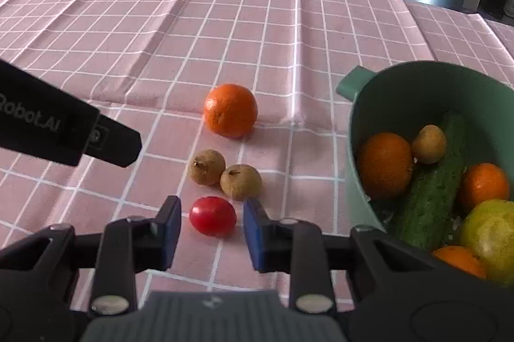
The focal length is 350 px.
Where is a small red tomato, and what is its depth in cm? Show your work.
Position in the image: (213, 216)
Edge pixels: (209, 236), (216, 196)
Size in the image = √((216 − 209)² + (236 − 196)²) = 41 px
True size ≈ 2.7 cm
Distance = focal length × true size / size in the image = 350 × 2.7 / 41 = 23.0 cm
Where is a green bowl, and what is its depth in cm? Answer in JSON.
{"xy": [372, 107], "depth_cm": 21.4}
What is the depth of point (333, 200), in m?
0.24
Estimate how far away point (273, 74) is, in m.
0.35
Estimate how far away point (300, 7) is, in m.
0.45
